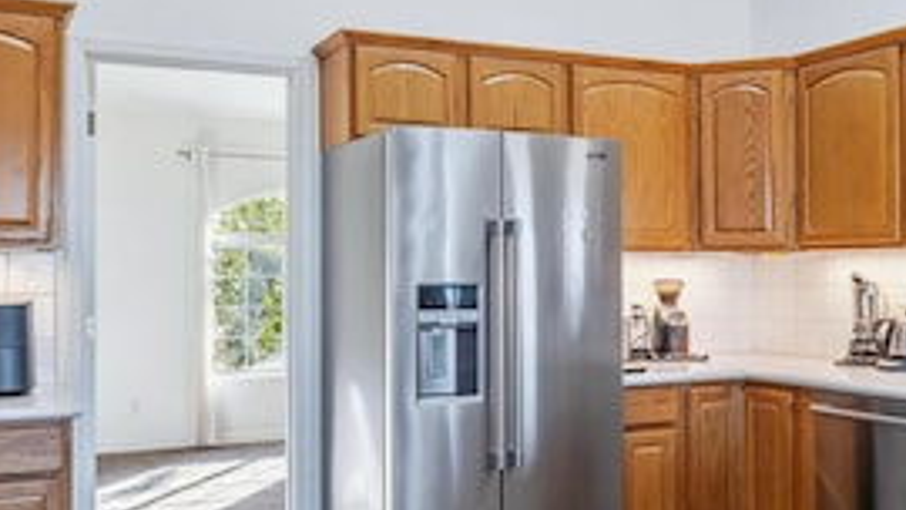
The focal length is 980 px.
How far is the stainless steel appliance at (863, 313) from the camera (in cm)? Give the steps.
Edges: (864, 275), (856, 365)
Physical span ≈ 36.2 cm
Span in pixels = √((864 − 856)² + (365 − 275)²) = 90 px
Depth = focal length × physical span / span in pixels = 980 × 36.2 / 90 = 394.2 cm
